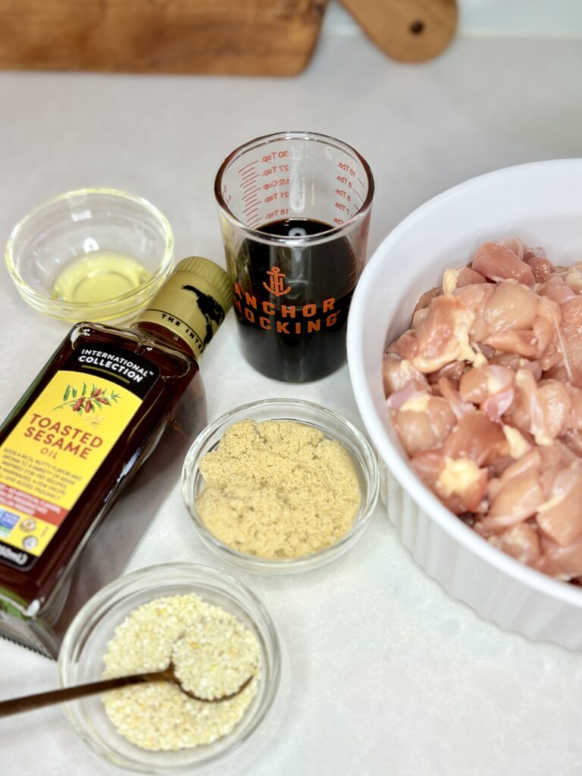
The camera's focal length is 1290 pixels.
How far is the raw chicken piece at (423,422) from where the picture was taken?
0.475m
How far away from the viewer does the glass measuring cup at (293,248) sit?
0.503m
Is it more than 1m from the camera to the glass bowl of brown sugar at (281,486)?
no
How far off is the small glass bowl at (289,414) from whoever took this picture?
0.542m
